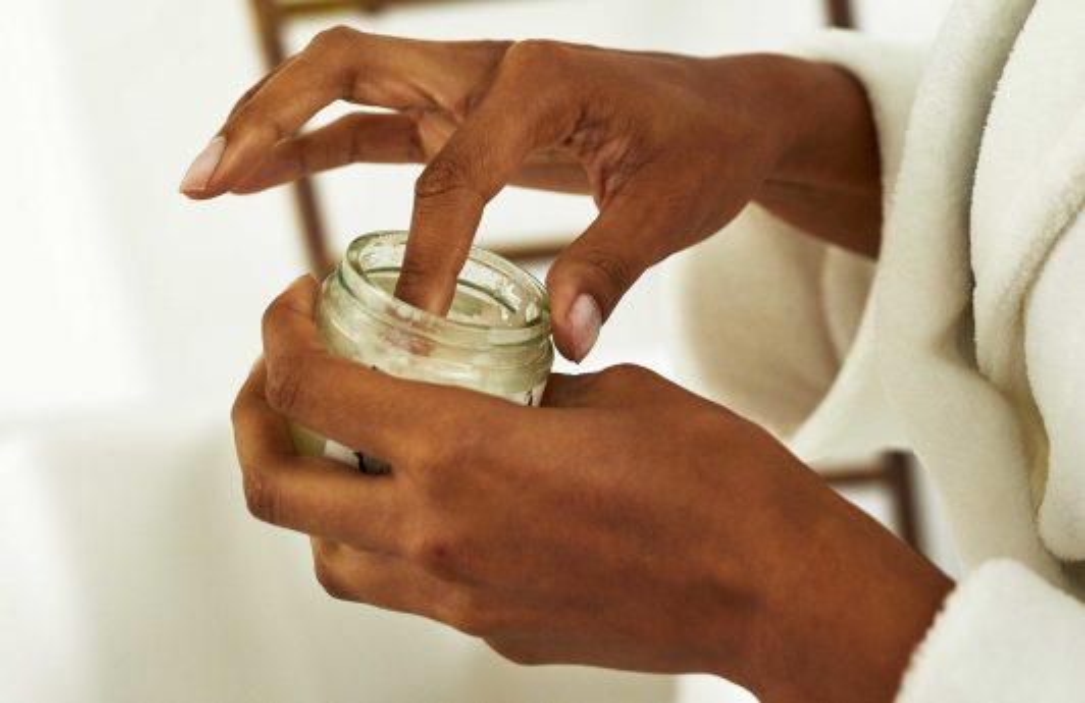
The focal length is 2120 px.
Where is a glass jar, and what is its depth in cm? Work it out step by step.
Location: (429, 341)
Edges: (317, 325), (549, 331)
Apparent span = sqrt((549 - 317)^2 + (331 - 325)^2) = 232 px
True span ≈ 6.0 cm
Distance from the camera = focal length * true span / apparent span = 2120 * 6.0 / 232 = 54.8 cm
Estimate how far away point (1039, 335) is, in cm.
62.7
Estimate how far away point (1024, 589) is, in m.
0.535
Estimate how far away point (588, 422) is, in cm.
52.4
